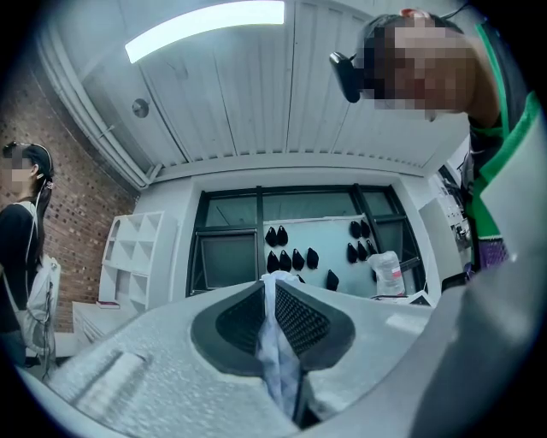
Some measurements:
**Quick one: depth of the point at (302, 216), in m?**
1.970 meters

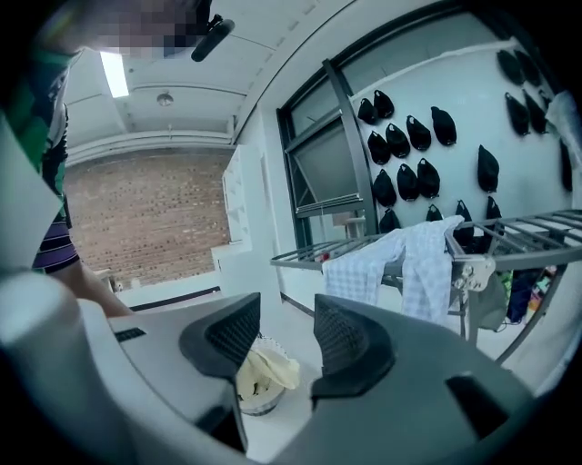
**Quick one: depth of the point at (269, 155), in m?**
1.564 meters

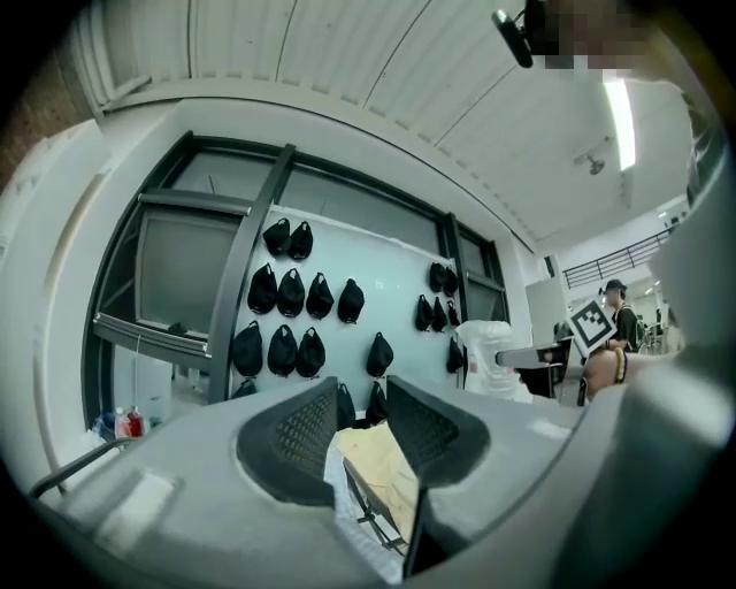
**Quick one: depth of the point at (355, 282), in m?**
1.137 meters

